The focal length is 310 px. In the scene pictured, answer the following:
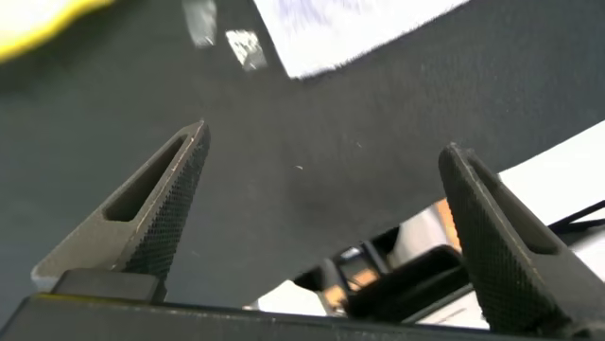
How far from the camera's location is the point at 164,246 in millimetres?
87

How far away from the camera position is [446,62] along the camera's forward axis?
253 mm

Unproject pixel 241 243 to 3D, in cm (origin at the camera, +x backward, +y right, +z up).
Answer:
(-24.6, -4.4, -6.0)

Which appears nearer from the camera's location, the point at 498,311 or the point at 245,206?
the point at 498,311

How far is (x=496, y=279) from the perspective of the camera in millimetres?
84

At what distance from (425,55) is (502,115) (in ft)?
0.300

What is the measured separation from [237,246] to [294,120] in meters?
0.110

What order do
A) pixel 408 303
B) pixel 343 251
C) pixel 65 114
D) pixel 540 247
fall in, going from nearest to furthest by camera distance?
pixel 540 247, pixel 65 114, pixel 343 251, pixel 408 303

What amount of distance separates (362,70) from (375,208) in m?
0.115

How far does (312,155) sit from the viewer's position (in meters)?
0.245

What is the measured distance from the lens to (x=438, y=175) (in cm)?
26.8

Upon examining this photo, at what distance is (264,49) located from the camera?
8.90 inches

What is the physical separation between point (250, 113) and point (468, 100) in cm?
18.7

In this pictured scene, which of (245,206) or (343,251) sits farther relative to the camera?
(343,251)

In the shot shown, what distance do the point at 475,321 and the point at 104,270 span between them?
1.108 feet

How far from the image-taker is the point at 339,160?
25.0 cm

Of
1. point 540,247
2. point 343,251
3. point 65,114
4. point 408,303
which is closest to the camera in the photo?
point 540,247

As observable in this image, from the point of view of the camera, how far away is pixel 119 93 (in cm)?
21.3

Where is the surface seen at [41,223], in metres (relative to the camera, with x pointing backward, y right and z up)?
(-0.216, -0.183, -0.039)

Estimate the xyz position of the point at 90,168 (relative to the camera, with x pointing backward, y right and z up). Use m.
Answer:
(-0.217, -0.148, 0.001)

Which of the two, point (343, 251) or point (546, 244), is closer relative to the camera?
point (546, 244)

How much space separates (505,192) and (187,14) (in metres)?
0.219

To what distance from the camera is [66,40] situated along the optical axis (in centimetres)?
20.3
